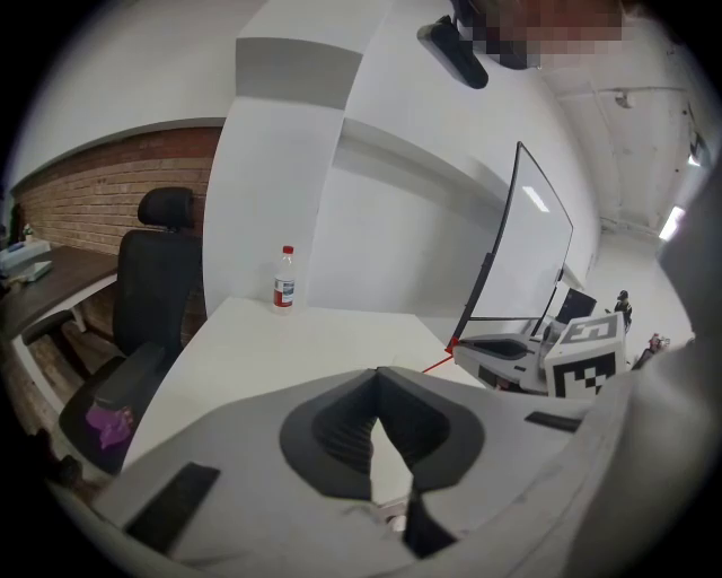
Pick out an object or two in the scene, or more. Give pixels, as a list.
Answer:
- black office chair [158, 281]
- small water bottle [284, 279]

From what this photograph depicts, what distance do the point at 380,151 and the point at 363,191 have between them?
198 millimetres

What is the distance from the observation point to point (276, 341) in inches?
16.18

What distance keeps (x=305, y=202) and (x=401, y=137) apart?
437 millimetres

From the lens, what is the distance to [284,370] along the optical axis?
1.106 feet

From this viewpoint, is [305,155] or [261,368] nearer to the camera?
[261,368]

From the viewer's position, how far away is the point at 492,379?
0.484 ft

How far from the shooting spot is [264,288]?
55.2 centimetres

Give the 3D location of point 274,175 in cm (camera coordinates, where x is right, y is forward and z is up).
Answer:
(-28.2, 43.1, 33.8)

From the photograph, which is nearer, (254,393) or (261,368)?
(254,393)

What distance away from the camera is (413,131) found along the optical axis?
19.96 inches

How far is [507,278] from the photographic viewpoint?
0.696 meters

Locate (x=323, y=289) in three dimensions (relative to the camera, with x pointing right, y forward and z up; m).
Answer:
(-0.207, 0.793, -0.019)

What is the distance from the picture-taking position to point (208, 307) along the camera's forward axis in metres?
0.508

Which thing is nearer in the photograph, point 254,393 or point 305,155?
point 254,393

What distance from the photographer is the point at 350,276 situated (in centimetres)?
80.6

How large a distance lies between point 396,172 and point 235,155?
2.078ft

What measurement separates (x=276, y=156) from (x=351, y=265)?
0.525 metres
